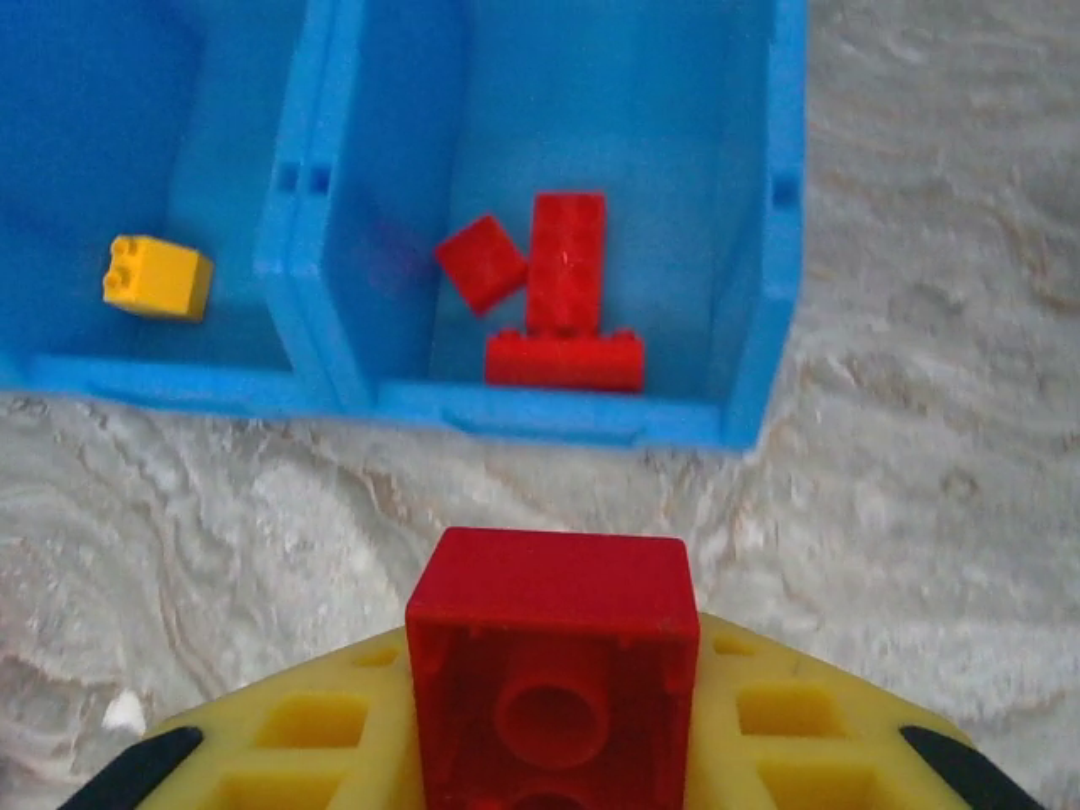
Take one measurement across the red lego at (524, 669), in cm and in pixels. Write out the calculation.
Actual size ~ 2.9 cm
Edges: (412, 669), (694, 669)
Apparent size = 694 - 412 = 282 px
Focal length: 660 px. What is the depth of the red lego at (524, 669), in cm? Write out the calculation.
Depth = focal length * actual size / apparent size = 660 * 2.9 / 282 = 6.8 cm
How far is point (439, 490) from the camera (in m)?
0.30
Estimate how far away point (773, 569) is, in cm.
27.2
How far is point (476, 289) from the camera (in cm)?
29.1
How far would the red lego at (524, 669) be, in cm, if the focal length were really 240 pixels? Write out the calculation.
Depth = focal length * actual size / apparent size = 240 * 2.9 / 282 = 2.5 cm
